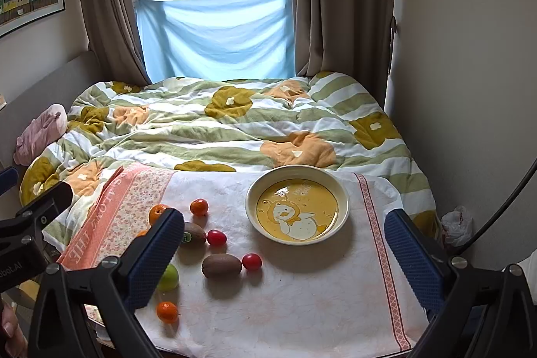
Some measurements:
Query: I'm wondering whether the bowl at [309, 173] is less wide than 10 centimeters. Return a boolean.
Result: False
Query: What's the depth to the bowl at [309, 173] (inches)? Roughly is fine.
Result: 20 inches.
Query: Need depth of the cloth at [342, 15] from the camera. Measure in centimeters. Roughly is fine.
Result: 116 centimeters.
